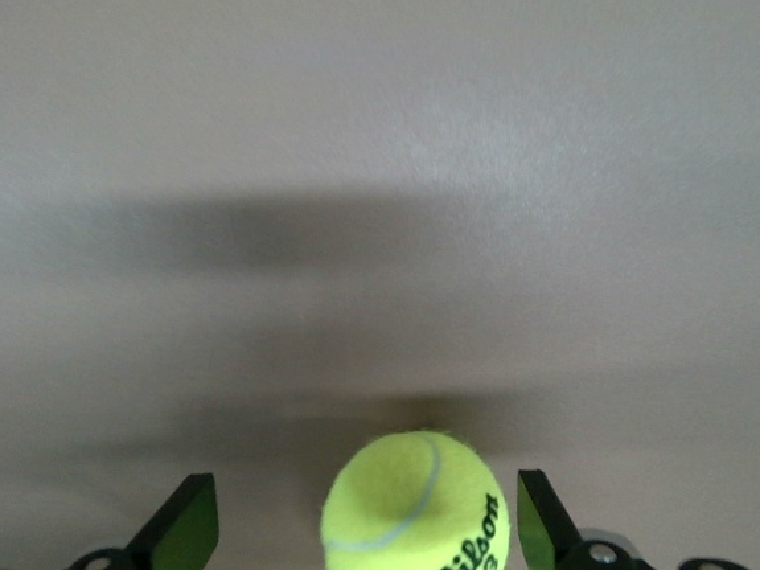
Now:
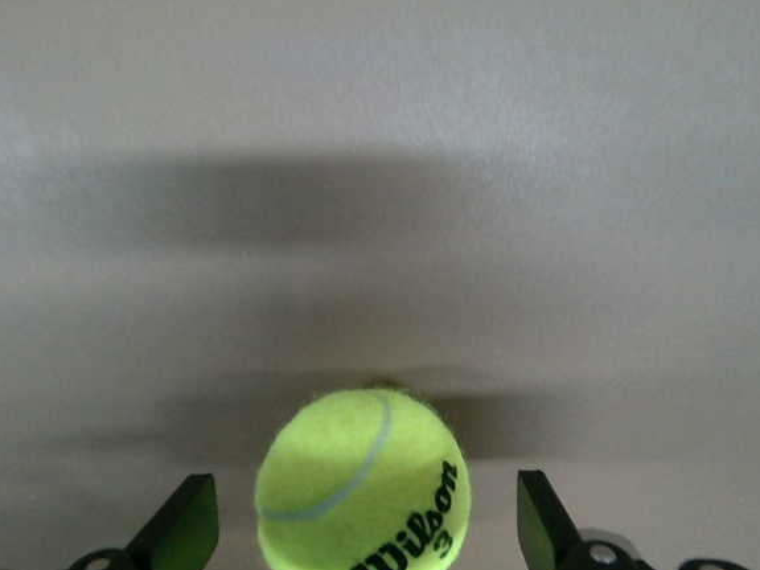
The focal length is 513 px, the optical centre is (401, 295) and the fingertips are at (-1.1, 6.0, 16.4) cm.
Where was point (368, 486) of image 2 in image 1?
[426, 519]
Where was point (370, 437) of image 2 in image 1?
[425, 474]
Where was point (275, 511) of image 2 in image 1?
[344, 543]
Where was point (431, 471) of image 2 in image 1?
[477, 503]
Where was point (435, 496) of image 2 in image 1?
[482, 525]
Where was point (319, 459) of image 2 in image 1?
[381, 495]
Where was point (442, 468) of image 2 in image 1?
[486, 500]
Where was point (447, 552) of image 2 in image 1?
out of view
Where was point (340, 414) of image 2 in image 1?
[396, 455]
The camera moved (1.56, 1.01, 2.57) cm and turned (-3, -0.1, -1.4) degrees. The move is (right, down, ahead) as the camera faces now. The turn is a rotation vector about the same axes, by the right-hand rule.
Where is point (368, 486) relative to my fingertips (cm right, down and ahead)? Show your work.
Same point in image 1: (426, 519)
Lens distortion: small
Without the rotation = (426, 519) rotated by (3, 0.1, 1.4) degrees = (421, 488)
Disparity in x = 421 - 368 = 53 px
Pixels from centre = 421 - 401 = 20 px
Depth = (focal length · move right - pixels from centre · move ahead) / disparity = (513 · 1.56 - 20 · 2.57) / 53 = (800.28 - 51.4) / 53 = 748.88 / 53 = 14.1 cm
Right of the camera = (x - centre x) · depth / focal length = (368 - 401) · 14.1 / 513 = -0.9 cm
Down from the camera = (y - centre y) · depth / focal length = (486 - 295) · 14.1 / 513 = 5.2 cm
Offset = (right, down, depth) - fingertips = (-0.9, 5.2, 14.1) - (-1.1, 6.0, 16.4) = (0.2, -0.8, -2.3) cm
Between the fingers? yes
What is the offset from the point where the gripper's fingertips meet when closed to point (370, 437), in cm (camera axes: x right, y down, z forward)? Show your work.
Same point in image 1: (425, 474)
Lens distortion: small
Without the rotation = (425, 474) rotated by (3, 0.1, 1.4) degrees = (422, 445)
Disparity in x = 422 - 370 = 52 px
Pixels from centre = 422 - 401 = 21 px
Depth = (focal length · move right - pixels from centre · move ahead) / disparity = (513 · 1.56 - 21 · 2.57) / 52 = (800.28 - 53.97) / 52 = 746.31 / 52 = 14.4 cm
Right of the camera = (x - centre x) · depth / focal length = (370 - 401) · 14.4 / 513 = -0.9 cm
Down from the camera = (y - centre y) · depth / focal length = (437 - 295) · 14.4 / 513 = 4.0 cm
Offset = (right, down, depth) - fingertips = (-0.9, 4.0, 14.4) - (-1.1, 6.0, 16.4) = (0.2, -2.0, -2.0) cm
Between the fingers? no
